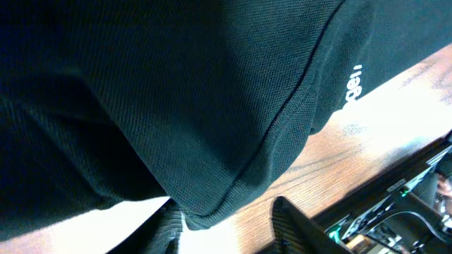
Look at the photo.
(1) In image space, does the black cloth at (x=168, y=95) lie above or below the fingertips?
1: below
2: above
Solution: 2
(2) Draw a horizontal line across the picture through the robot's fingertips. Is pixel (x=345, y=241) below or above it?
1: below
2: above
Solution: 1
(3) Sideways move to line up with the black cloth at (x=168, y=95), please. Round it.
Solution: 2 centimetres left
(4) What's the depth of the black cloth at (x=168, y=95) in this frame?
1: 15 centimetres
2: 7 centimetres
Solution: 2
